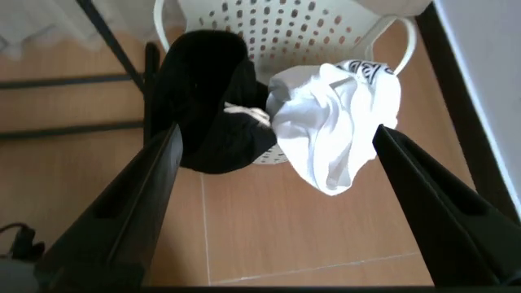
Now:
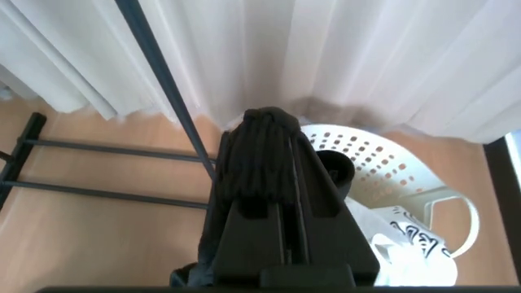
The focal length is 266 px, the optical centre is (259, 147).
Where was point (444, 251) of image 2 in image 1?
[387, 70]
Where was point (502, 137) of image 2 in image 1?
[431, 2]
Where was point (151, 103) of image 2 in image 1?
[47, 23]
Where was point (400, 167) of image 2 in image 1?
[336, 21]
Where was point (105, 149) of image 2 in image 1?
[1, 86]
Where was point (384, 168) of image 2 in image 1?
[321, 32]
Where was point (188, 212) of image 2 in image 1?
[122, 134]
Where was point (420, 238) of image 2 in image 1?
[363, 67]
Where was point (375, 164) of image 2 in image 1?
[312, 31]
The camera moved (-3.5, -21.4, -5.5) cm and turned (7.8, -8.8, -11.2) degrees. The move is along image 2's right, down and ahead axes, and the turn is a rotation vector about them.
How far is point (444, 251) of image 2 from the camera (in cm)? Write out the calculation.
Match in image 1: (387, 70)
Lens distortion: small
Corrected for the turn = (387, 70) rotated by (-7.8, 8.8, 11.2) degrees = (448, 134)
Disparity in y = 134 − 251 = -117 px
Pixels from centre = 134 − 147 = -13 px
Depth = (focal length × move down − pixels from centre × move ahead) / disparity = (266 × (-21.4) − (-13) × (-5.5)) / (-117) = (-5692.4 − 71.5) / (-117) = -5763.9 / (-117) = 49.3 cm
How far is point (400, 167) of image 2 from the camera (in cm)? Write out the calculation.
Match in image 1: (336, 21)
Lens distortion: small
Corrected for the turn = (336, 21) rotated by (-7.8, 8.8, 11.2) degrees = (398, 77)
Disparity in y = 77 − 167 = -90 px
Pixels from centre = 77 − 147 = -70 px
Depth = (focal length × move down − pixels from centre × move ahead) / disparity = (266 × (-21.4) − (-70) × (-5.5)) / (-90) = (-5692.4 − 385) / (-90) = -6077.4 / (-90) = 67.5 cm
